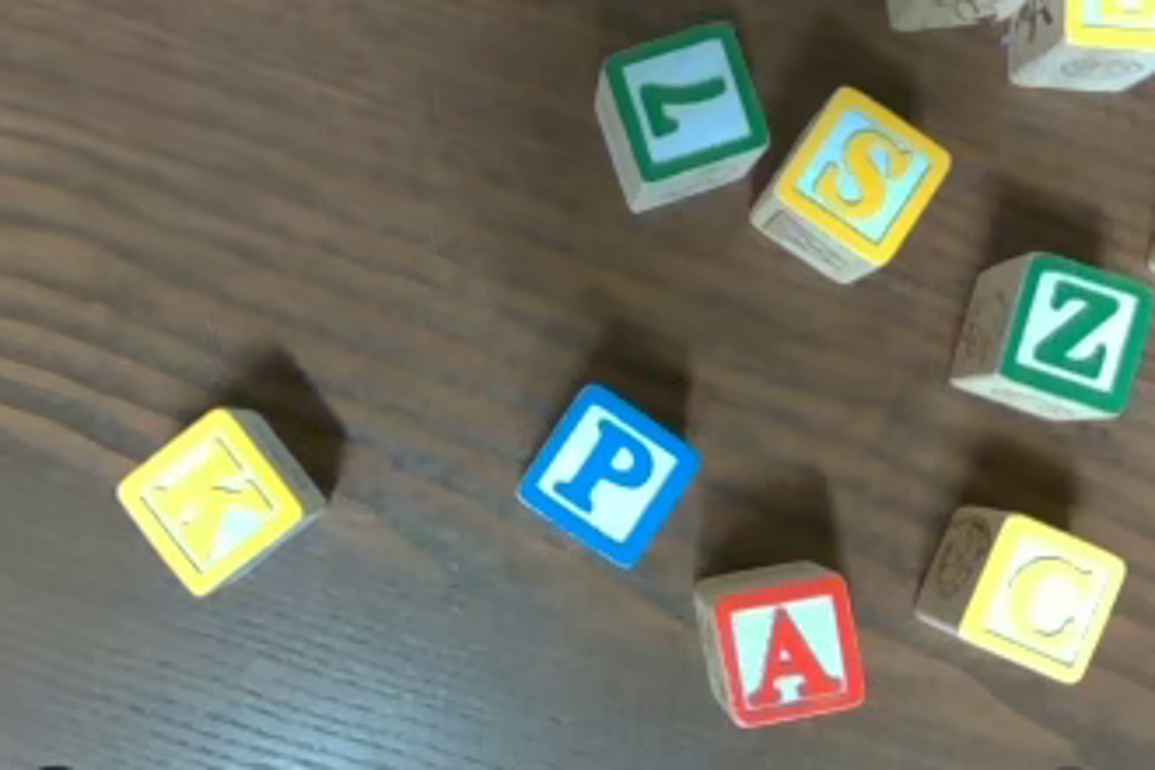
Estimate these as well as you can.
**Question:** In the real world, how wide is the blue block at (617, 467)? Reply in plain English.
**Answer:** Close to 3.0 cm.

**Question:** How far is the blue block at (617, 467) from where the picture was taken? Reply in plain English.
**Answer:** Maybe 24.5 cm.

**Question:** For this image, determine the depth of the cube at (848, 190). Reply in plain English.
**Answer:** The depth is 24.8 cm.

